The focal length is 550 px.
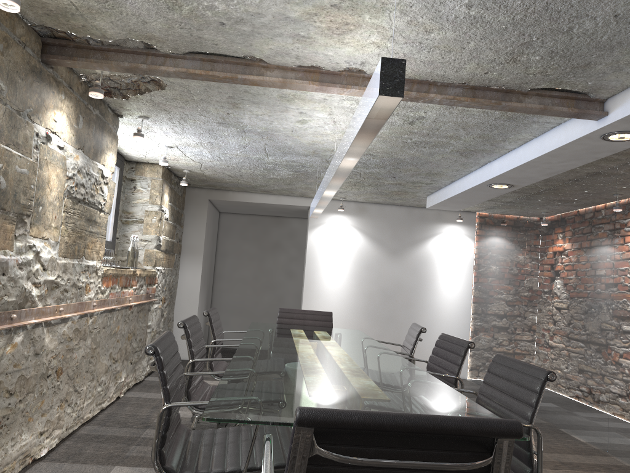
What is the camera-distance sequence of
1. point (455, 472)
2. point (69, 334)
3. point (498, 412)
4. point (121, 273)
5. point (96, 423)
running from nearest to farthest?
point (455, 472), point (498, 412), point (69, 334), point (96, 423), point (121, 273)

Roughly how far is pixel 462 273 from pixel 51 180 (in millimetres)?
5399

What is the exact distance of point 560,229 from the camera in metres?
4.97

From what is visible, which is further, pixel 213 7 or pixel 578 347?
pixel 578 347

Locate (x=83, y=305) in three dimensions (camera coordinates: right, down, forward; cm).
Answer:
(-144, 43, 341)

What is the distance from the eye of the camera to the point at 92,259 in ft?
11.8

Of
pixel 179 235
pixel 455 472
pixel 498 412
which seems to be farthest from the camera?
pixel 179 235

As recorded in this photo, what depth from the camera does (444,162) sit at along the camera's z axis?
4.53 metres

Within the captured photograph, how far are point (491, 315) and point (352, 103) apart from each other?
4029 mm

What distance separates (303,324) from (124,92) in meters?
2.36

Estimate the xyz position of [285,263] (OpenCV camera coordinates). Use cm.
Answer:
(-45, 42, 827)

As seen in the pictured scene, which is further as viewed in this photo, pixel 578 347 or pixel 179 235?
pixel 179 235

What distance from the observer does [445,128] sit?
357cm

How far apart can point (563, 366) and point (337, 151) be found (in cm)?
329

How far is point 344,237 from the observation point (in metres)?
6.99

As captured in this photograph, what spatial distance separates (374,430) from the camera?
110 centimetres

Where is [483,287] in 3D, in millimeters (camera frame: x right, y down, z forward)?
(2064, 628, 6668)

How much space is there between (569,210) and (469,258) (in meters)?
2.32

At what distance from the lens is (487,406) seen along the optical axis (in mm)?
2283

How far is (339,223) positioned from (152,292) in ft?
8.54

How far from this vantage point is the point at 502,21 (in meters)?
2.12

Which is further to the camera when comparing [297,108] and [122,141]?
[122,141]

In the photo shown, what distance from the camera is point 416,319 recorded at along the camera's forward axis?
6.98 meters
